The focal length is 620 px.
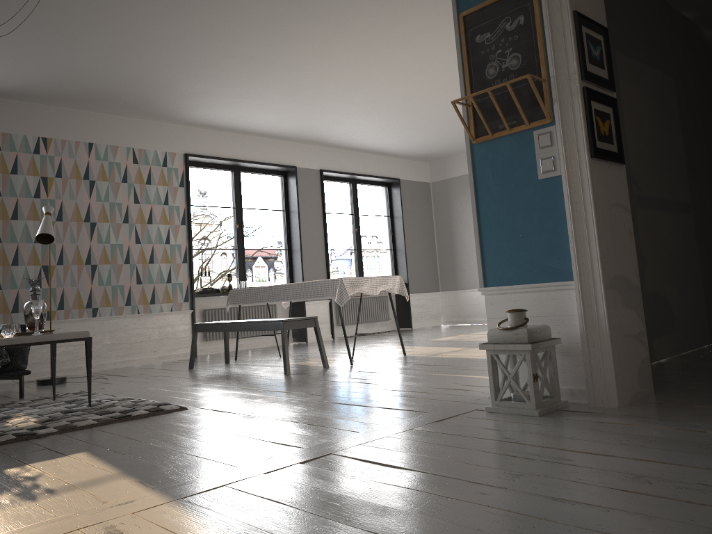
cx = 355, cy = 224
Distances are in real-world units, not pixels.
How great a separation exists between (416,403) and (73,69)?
15.6 feet

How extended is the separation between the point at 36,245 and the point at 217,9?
3468 mm

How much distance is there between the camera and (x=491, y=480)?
1.91 m

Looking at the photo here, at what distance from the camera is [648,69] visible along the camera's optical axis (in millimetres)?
4923

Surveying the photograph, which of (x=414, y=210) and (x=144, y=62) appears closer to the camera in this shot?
(x=144, y=62)

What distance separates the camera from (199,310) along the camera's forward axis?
8178 mm

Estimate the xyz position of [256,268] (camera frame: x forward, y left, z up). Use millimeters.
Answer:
(45553, 7337, -3190)

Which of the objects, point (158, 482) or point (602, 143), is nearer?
point (158, 482)

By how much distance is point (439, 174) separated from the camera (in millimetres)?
11318

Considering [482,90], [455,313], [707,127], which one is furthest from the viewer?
[455,313]

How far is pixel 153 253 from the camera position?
7.54m

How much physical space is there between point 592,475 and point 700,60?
535 cm

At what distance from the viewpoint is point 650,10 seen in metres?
5.15

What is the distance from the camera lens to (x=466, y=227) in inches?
427

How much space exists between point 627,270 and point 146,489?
7.89 feet

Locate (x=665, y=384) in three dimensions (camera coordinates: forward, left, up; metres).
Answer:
(3.36, -1.69, -0.87)

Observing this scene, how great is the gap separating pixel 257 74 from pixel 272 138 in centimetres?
253

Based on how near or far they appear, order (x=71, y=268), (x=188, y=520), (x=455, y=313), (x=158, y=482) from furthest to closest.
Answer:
(x=455, y=313) > (x=71, y=268) > (x=158, y=482) > (x=188, y=520)

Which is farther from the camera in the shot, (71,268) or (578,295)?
(71,268)

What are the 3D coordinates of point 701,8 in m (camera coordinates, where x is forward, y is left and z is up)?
(5.67, -3.19, 1.99)

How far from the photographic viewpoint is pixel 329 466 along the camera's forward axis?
2.22 meters

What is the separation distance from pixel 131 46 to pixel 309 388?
11.5 ft

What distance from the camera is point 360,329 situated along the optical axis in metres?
10.1
